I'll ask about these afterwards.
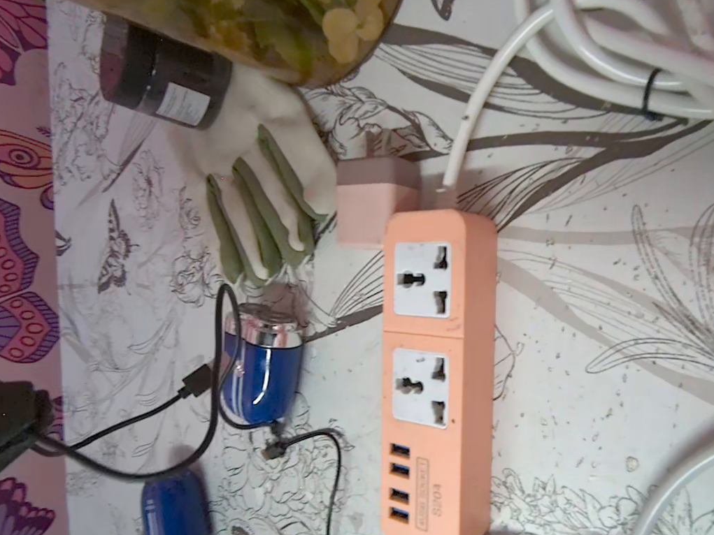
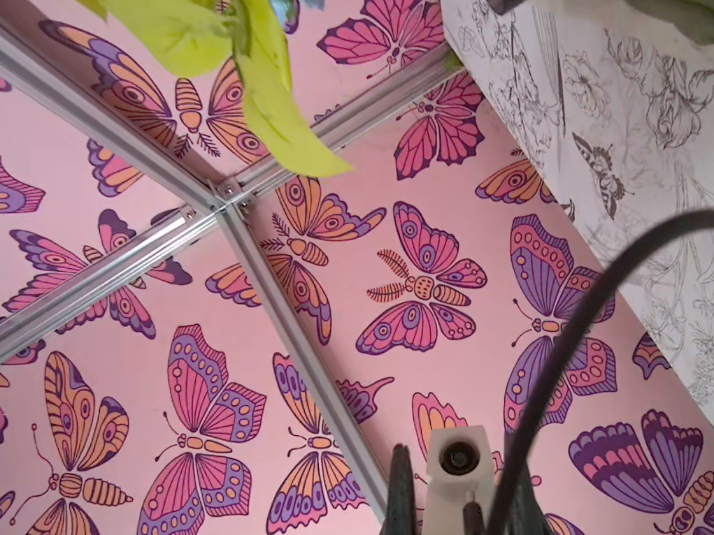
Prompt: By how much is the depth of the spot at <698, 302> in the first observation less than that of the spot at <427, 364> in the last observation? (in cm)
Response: 48.9 centimeters

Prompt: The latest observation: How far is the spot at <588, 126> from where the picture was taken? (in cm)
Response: 40.9 centimeters

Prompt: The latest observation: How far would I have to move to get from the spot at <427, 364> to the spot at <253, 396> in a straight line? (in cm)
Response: 25.2 centimeters

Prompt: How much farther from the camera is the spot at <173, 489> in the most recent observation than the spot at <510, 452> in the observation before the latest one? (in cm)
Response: 49.1 centimeters

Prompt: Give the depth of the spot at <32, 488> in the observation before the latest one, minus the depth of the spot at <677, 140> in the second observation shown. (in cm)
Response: 37.4 centimeters

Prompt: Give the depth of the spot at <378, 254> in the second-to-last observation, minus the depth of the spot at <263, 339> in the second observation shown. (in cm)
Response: -43.5 centimeters

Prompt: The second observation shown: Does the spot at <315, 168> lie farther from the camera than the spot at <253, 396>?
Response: nope

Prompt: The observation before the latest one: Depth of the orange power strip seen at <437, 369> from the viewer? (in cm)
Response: 22.2 centimeters

